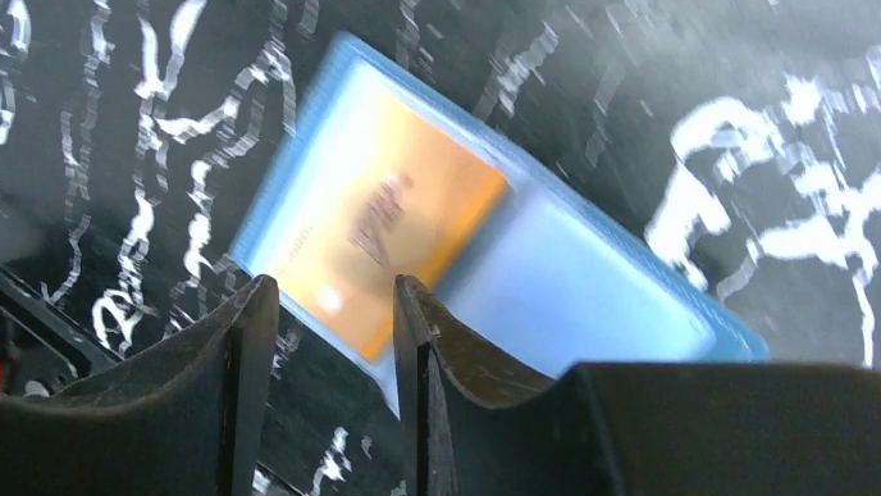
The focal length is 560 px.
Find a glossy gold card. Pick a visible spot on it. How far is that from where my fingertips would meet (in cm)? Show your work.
Where the fingertips would meet: at (331, 288), depth ≈ 14.9 cm
Glossy gold card: at (402, 191), depth ≈ 18.5 cm
Ahead = object depth - fingertip depth = 18.5 - 14.9 = 3.6 cm
Right of the fingertips ≈ 2.2 cm
Down from the fingertips ≈ -2.8 cm
Distance = √(ahead² + right² + down²) = √(3.6² + 2.2² + (-2.8)²) = 5.1 cm
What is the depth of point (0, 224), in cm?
30.9
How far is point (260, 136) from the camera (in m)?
0.221
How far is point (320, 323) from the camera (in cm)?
21.2
